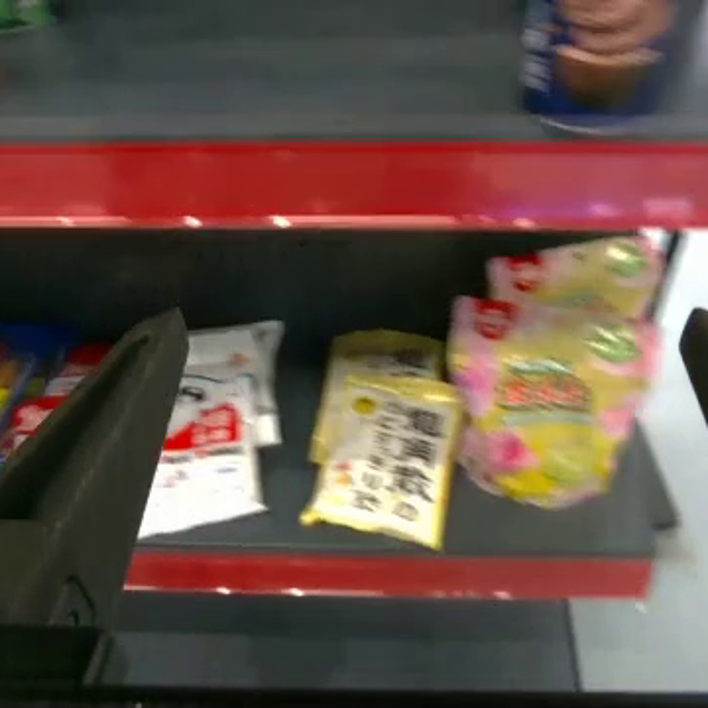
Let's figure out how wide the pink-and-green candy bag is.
153 millimeters

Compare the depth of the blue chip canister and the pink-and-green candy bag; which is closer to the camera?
the blue chip canister

